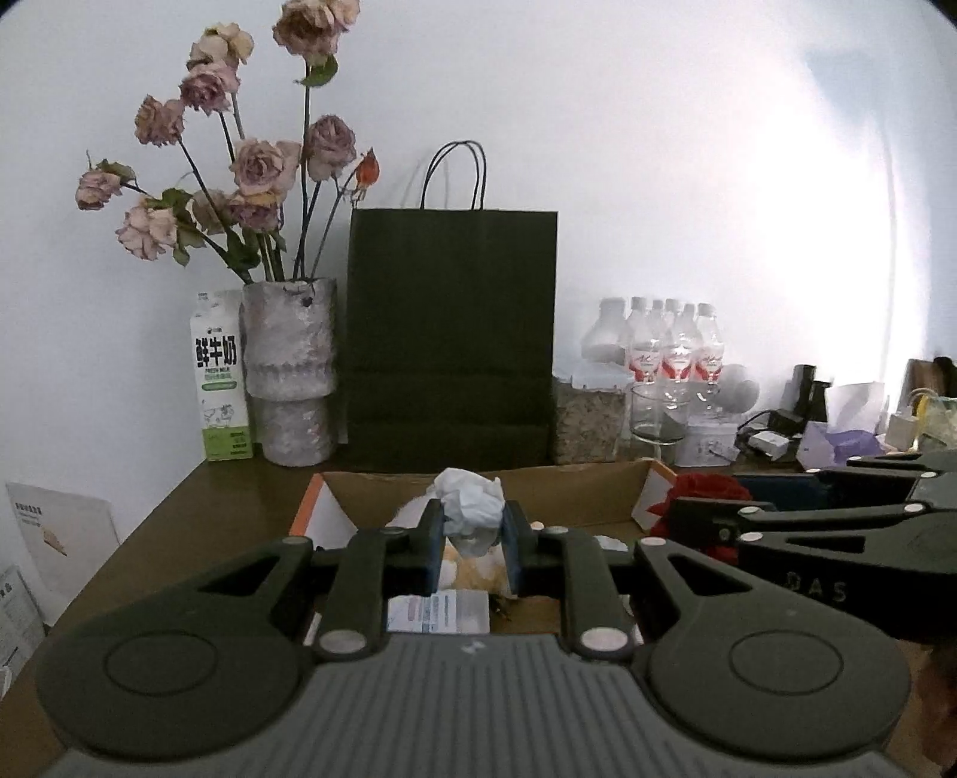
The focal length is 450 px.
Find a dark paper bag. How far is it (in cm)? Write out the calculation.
Pixel: (450, 341)
Edge pixels: (344, 339), (553, 343)
Size in the image = sqrt((553 - 344)**2 + (343 - 339)**2) = 209 px
True size ~ 25.5 cm
Distance = focal length * true size / size in the image = 450 * 25.5 / 209 = 54.9 cm
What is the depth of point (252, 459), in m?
0.57
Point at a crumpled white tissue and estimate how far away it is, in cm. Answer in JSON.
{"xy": [469, 508], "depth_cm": 13.6}
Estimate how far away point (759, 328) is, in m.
0.69
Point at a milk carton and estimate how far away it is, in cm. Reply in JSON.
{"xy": [218, 377], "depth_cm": 53.4}
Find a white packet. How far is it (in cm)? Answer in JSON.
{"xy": [436, 610], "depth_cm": 24.4}
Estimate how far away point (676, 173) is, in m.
0.60
